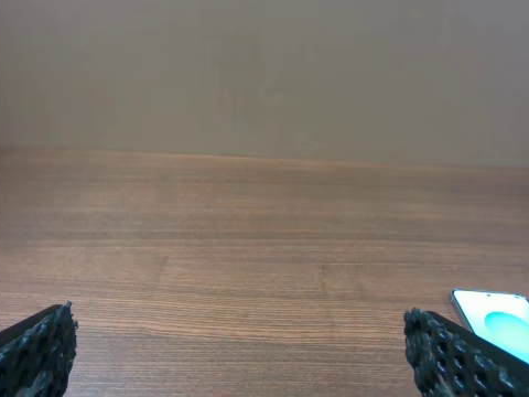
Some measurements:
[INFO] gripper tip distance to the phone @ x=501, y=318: 33.1 centimetres
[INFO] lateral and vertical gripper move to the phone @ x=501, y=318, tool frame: 23.0 centimetres right; 16.5 centimetres down
